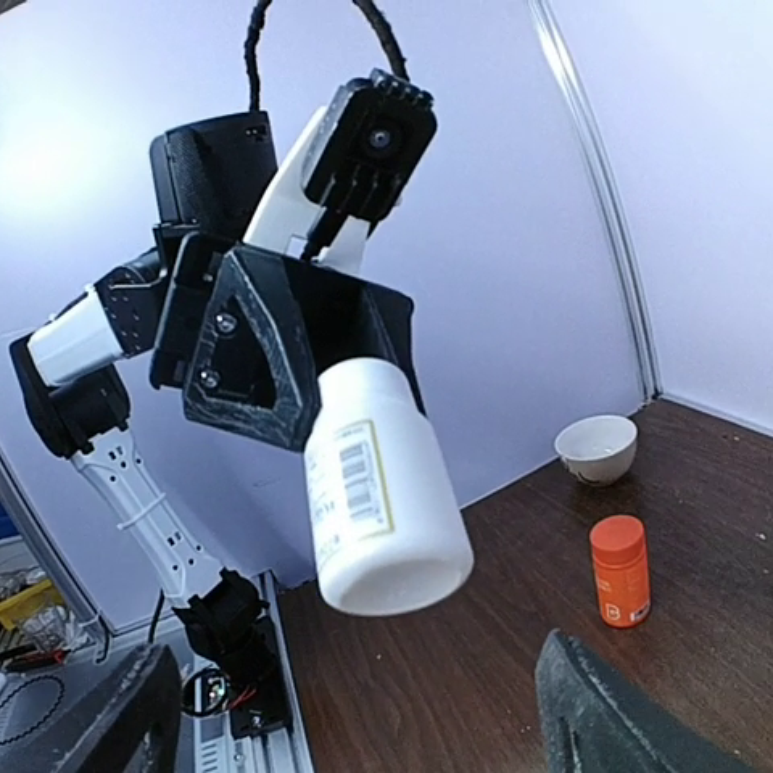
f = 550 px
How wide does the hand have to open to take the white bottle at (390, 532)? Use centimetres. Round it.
About 3 cm
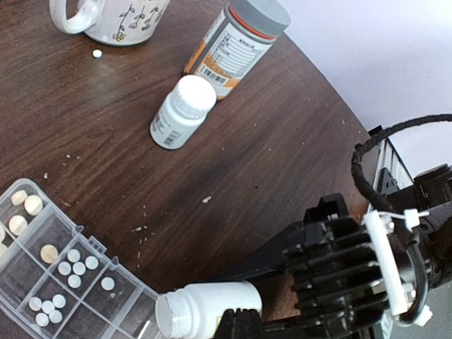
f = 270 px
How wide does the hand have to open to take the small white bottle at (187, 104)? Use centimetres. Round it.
About 3 cm
